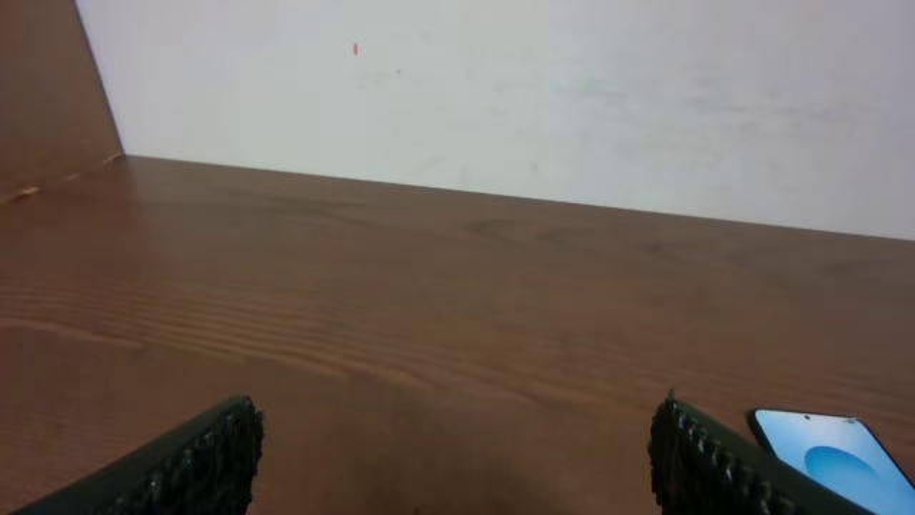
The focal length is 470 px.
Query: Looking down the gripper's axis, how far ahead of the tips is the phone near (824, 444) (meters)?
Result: 0.143 meters
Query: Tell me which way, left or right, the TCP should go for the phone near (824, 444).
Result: Right
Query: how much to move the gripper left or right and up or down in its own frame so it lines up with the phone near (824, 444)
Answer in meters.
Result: 0.235 meters to the right, then 0.166 meters down
